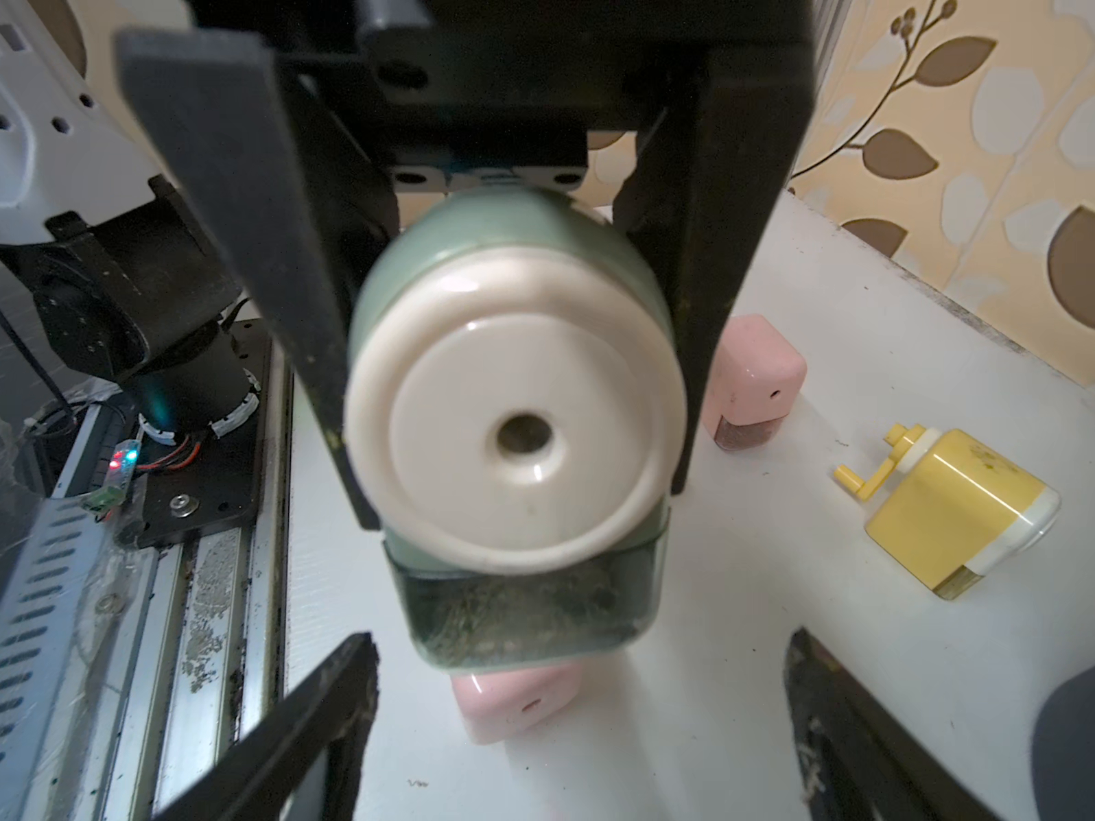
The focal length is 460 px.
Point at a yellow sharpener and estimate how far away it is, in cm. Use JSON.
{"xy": [966, 509], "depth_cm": 26.5}
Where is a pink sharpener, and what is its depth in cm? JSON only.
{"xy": [756, 378], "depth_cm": 31.7}
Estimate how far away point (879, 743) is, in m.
0.065
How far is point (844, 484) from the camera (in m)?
0.347
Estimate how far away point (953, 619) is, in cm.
28.6
